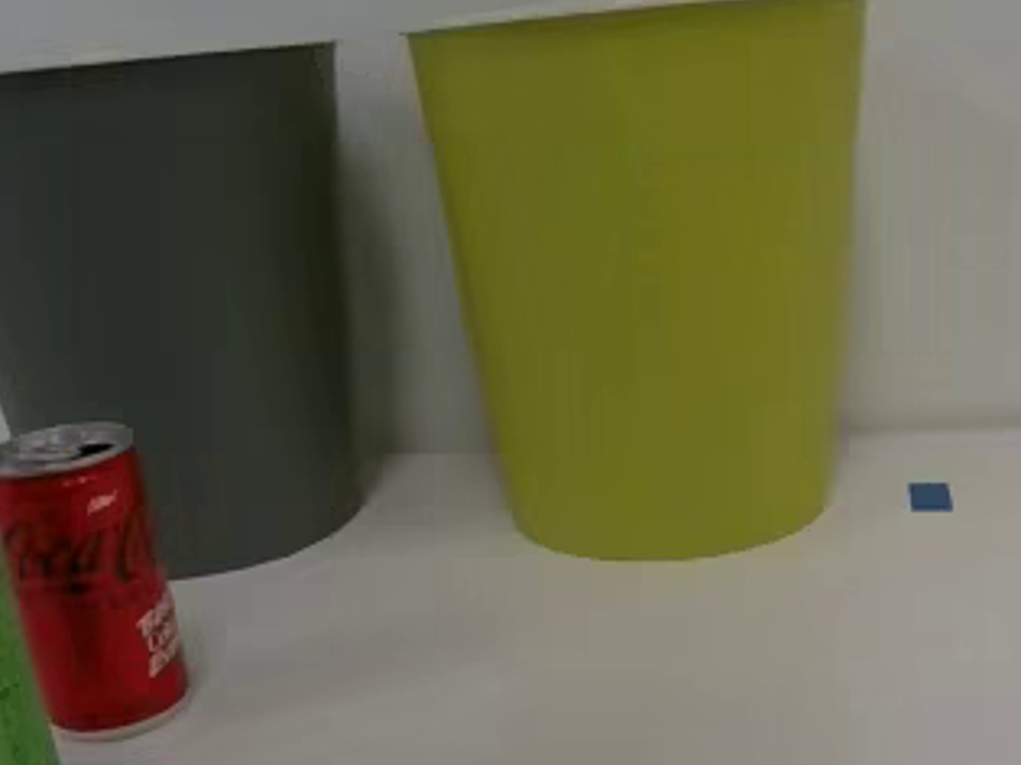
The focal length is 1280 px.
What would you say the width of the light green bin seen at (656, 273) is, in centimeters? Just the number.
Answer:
17.0
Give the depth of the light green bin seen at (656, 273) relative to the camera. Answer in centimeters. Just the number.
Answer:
50.7
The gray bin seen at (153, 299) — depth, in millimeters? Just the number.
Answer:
539
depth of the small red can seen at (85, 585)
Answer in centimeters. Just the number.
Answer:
43.2
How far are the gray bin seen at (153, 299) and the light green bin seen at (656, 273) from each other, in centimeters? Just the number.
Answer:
21.4
